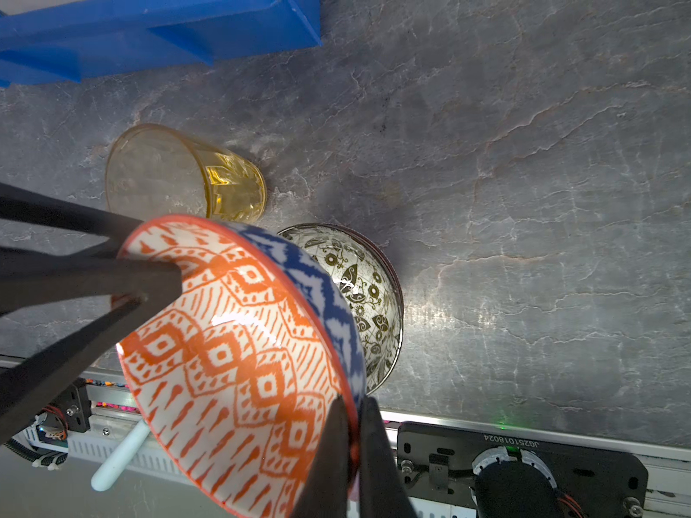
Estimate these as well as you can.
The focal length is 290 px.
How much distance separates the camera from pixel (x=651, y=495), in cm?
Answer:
From the lens, pixel (x=651, y=495) is about 24.2 cm away.
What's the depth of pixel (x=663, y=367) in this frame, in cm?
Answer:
The scene depth at pixel (x=663, y=367) is 21.9 cm.
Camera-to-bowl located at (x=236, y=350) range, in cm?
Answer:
Looking through the camera, the bowl located at (x=236, y=350) is about 15.9 cm away.
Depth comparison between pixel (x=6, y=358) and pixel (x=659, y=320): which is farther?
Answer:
Between pixel (x=6, y=358) and pixel (x=659, y=320), the one lying at greater depth is pixel (x=6, y=358).
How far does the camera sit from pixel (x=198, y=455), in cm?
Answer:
Measured from the camera, pixel (x=198, y=455) is 13.7 cm away.
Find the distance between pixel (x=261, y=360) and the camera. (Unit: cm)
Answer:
As far as I can tell, pixel (x=261, y=360) is 15.9 cm from the camera.
